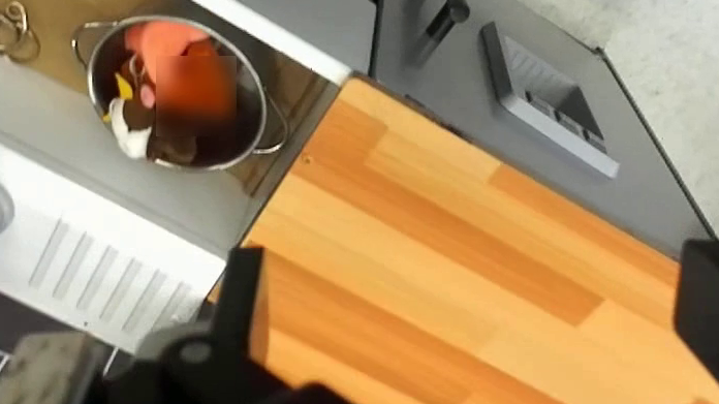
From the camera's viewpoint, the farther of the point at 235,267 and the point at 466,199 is the point at 466,199.
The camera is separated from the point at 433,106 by 45.0 centimeters.
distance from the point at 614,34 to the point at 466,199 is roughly 59.0 centimeters
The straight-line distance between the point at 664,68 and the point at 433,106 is 63.3 centimeters.
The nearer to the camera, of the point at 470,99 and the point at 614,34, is the point at 470,99.
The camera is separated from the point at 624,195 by 52.8 centimeters.
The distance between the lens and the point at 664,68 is 96.9 centimeters.
